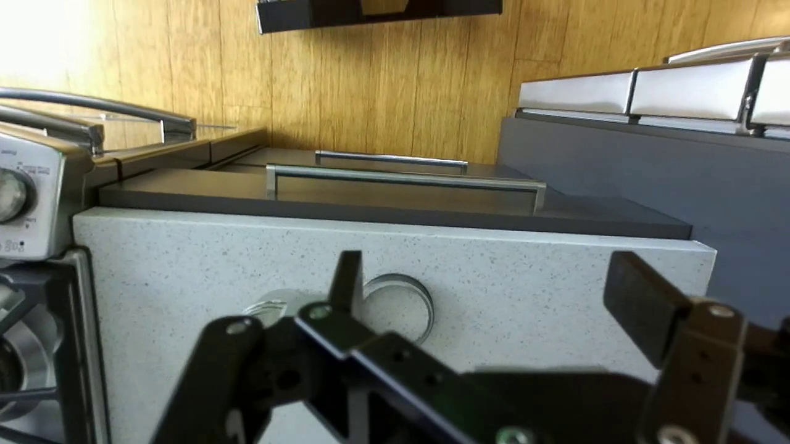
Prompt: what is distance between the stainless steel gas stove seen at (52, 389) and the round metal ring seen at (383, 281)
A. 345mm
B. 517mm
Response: A. 345mm

